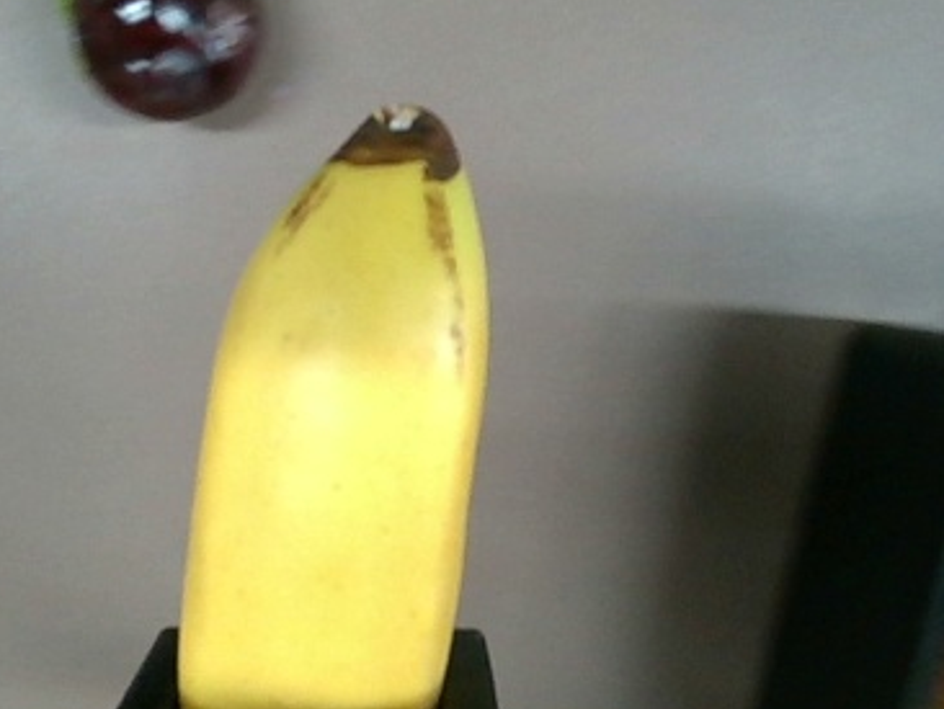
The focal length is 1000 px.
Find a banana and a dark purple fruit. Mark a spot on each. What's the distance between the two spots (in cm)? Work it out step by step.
Banana: at (323, 581), depth ≈ 12.6 cm
Dark purple fruit: at (161, 6), depth ≈ 29.3 cm
Offset in the image plane ≈ 14.1 cm
Depth offset = 29.3 - 12.6 = 16.7 cm
Total distance = sqrt(offset in the image plane^2 + depth offset^2) = sqrt(14.1^2 + 16.7^2) = 21.9 cm
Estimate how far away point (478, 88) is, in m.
0.35
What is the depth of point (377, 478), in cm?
12.5
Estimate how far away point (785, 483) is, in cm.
37.8
